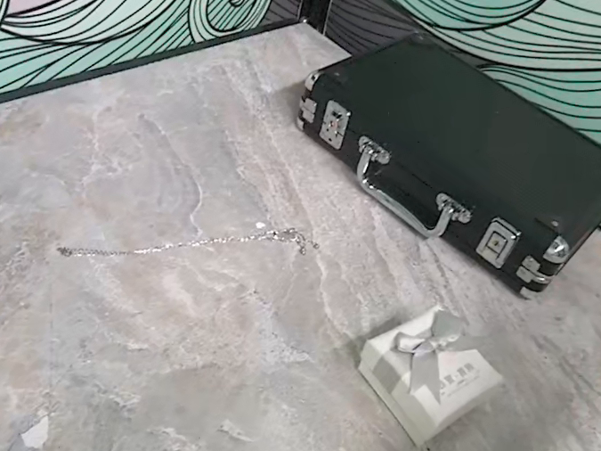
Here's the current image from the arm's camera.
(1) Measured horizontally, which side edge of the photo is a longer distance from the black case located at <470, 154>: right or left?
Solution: left
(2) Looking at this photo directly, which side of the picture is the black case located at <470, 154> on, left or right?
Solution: right
